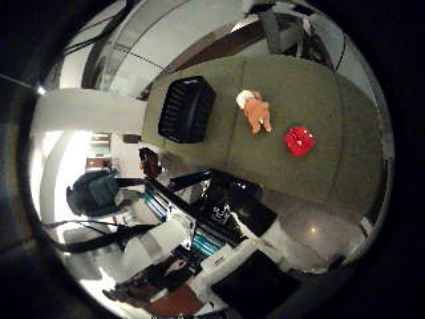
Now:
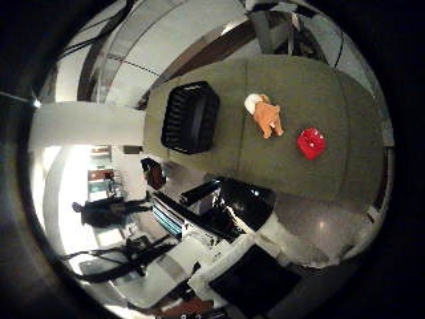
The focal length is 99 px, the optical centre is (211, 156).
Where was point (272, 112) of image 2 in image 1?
[262, 108]
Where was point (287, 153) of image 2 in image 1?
[275, 150]
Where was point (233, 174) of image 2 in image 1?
[222, 167]
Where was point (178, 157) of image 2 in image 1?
[173, 146]
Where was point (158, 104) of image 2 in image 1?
[158, 95]
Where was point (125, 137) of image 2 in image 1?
[125, 126]
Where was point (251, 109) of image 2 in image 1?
[242, 105]
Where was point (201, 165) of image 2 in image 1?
[193, 155]
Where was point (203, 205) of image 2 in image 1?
[194, 195]
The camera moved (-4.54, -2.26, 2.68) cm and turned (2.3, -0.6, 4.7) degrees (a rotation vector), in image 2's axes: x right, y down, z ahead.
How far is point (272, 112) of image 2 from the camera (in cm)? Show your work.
Same point in image 1: (262, 108)
Lens distortion: too large to triangulate
Depth ≈ 31.4 cm
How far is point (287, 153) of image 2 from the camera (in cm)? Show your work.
Same point in image 1: (275, 150)
Lens distortion: too large to triangulate
Depth ≈ 37.1 cm
